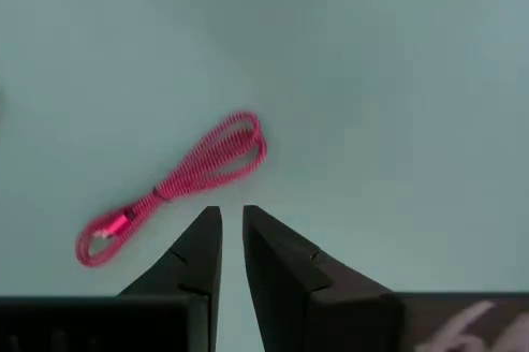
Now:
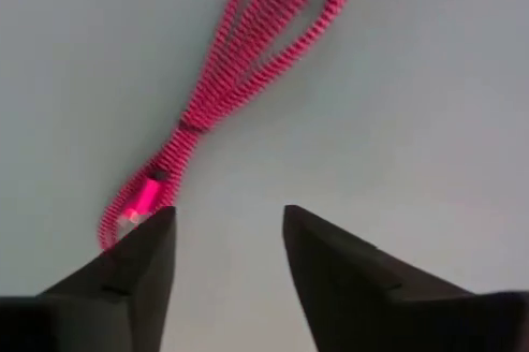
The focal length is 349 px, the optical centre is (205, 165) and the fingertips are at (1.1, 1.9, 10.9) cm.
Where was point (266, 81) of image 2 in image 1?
[212, 186]
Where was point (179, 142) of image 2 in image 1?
[149, 200]
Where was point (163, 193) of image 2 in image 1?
[127, 226]
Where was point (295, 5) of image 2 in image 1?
[238, 153]
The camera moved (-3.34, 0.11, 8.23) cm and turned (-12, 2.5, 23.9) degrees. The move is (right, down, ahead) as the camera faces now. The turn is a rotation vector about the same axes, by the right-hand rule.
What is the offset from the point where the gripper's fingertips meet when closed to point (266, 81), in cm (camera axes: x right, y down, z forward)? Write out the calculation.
In image 1: (212, 186)
Lens distortion: small
Corrected for the turn = (212, 186) rotated by (12, -2.5, -23.9) degrees = (190, 113)
Disparity in x = 190 - 266 = -76 px
Pixels from centre = 190 - 205 = -15 px
Depth = (focal length * move right - pixels from centre * move ahead) / disparity = (349 * (-3.34) - (-15) * 8.23) / (-76) = (-1165.66 - (-123.45)) / (-76) = -1042.21 / (-76) = 13.7 cm
Right of the camera = (x - centre x) * depth / focal length = (266 - 205) * 13.7 / 349 = 2.4 cm
Down from the camera = (y - centre y) * depth / focal length = (81 - 165) * 13.7 / 349 = -3.3 cm
Offset = (right, down, depth) - fingertips = (2.4, -3.3, 13.7) - (1.1, 1.9, 10.9) = (1.3, -5.2, 2.8) cm
Between the fingers? no
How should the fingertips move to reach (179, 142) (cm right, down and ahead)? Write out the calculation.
In image 1: (149, 200)
Lens distortion: small
Corrected for the turn = (149, 200) rotated by (12, -2.5, -23.9) degrees = (138, 152)
Disparity in x = 138 - 179 = -41 px
Pixels from centre = 138 - 205 = -67 px
Depth = (focal length * move right - pixels from centre * move ahead) / disparity = (349 * (-3.34) - (-67) * 8.23) / (-41) = (-1165.66 - (-551.41)) / (-41) = -614.25 / (-41) = 15.0 cm
Right of the camera = (x - centre x) * depth / focal length = (179 - 205) * 15.0 / 349 = -1.1 cm
Down from the camera = (y - centre y) * depth / focal length = (142 - 165) * 15.0 / 349 = -1.0 cm
Offset = (right, down, depth) - fingertips = (-1.1, -1.0, 15.0) - (1.1, 1.9, 10.9) = (-2.2, -2.9, 4.1) cm
Between the fingers? no
